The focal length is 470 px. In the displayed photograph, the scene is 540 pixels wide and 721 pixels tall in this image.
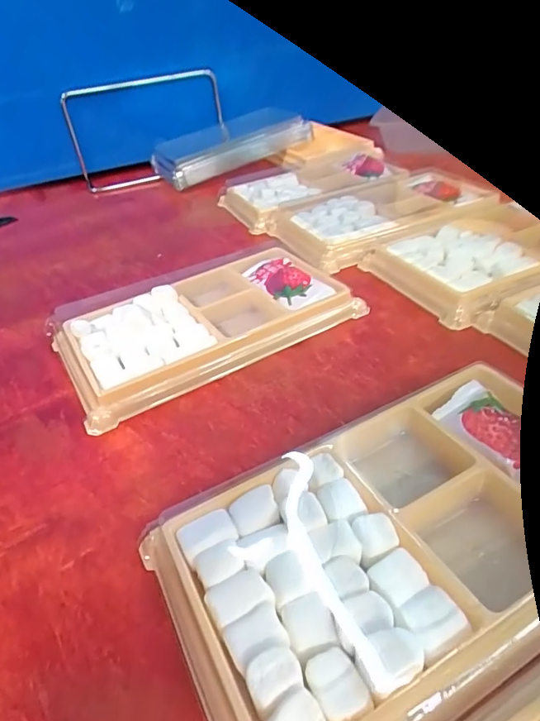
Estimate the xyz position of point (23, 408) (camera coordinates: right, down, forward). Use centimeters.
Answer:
(-10.6, 2.0, 20.2)

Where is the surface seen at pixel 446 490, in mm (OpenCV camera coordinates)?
(50, 37, 134)

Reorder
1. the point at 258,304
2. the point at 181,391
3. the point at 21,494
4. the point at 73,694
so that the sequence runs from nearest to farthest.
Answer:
the point at 73,694
the point at 21,494
the point at 181,391
the point at 258,304

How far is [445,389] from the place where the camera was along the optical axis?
0.549 feet

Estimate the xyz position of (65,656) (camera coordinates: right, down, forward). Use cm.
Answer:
(-5.3, 7.7, 12.2)

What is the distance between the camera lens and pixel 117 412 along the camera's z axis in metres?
0.186

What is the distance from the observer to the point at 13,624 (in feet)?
0.426

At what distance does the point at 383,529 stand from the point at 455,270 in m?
0.155

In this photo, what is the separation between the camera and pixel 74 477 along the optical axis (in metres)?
0.168

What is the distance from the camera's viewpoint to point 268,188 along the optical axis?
1.176 ft

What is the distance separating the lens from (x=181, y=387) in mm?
195

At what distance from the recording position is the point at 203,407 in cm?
19.3

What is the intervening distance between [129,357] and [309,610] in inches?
5.25

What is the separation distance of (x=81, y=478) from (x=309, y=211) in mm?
231

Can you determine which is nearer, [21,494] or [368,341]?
[21,494]

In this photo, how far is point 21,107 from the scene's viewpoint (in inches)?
17.49

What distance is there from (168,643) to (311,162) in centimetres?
36.7

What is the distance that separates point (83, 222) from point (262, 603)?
35.8cm

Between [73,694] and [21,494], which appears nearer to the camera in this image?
[73,694]

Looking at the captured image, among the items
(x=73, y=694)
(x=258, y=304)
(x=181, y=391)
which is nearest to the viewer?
(x=73, y=694)

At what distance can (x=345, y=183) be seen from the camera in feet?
1.174

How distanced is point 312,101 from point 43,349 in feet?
1.410

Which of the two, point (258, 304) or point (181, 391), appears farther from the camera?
point (258, 304)
